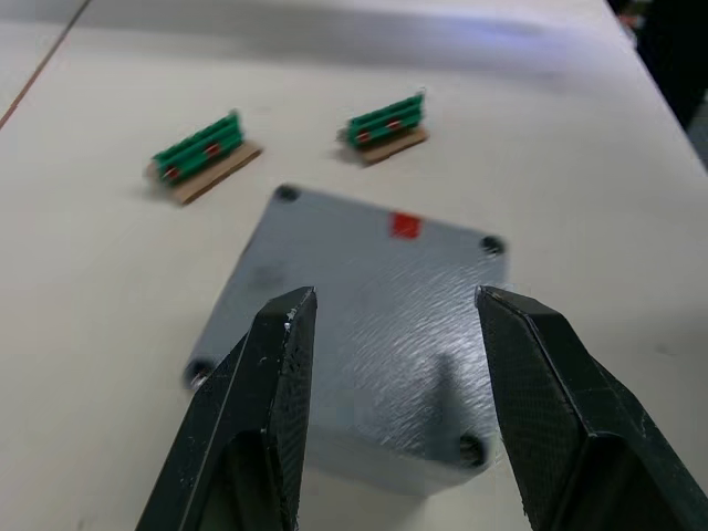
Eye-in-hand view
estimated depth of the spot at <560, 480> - 2.4 in
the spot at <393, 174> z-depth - 9.0 in
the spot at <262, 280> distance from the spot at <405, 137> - 5.9 in
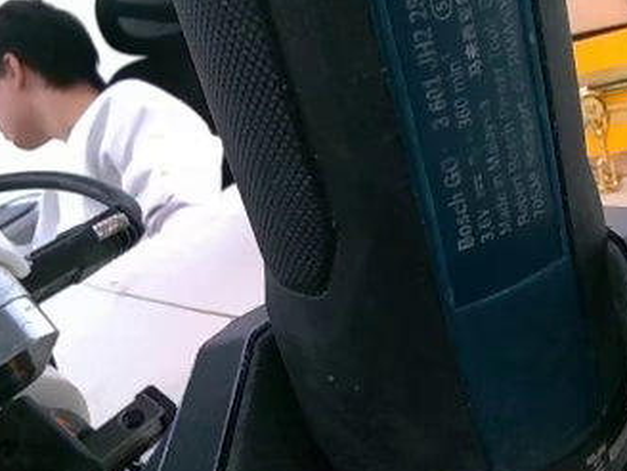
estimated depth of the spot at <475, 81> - 2.5 in
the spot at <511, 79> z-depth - 2.5 in
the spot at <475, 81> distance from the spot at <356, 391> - 1.3 in
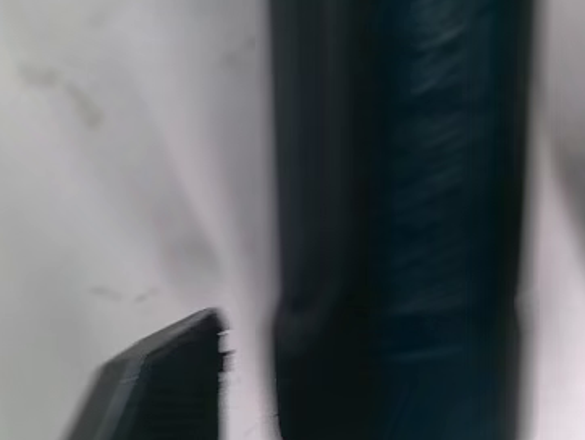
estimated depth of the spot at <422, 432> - 3.2 in
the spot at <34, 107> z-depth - 4.4 in
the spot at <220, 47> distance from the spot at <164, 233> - 1.3 in
